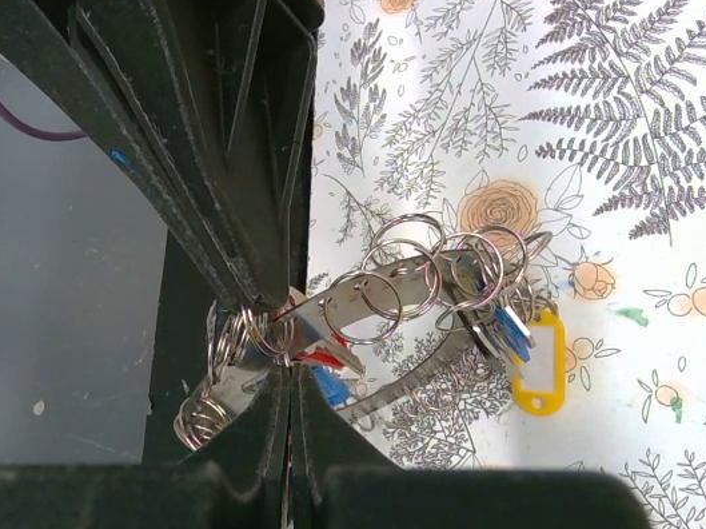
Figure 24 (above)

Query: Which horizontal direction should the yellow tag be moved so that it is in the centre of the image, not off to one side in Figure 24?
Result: left
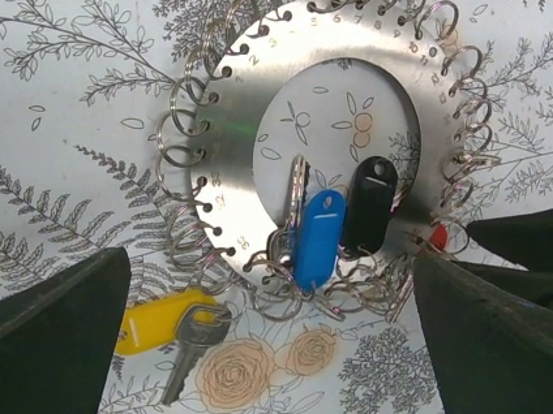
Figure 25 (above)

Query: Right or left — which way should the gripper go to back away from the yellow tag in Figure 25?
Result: right
